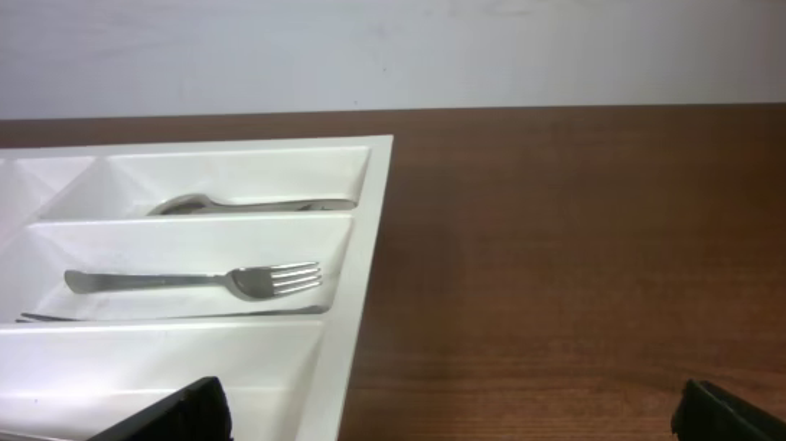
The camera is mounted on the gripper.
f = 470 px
How far off are the gripper fingertips from the spoon seen at (x=193, y=203), in metres?
0.410
left or right of the gripper, the fork seen at (x=258, y=283)?
left
Suppose you drive the end effector forward by 0.16 m. Would you still come up short of the fork seen at (x=258, y=283)?
yes
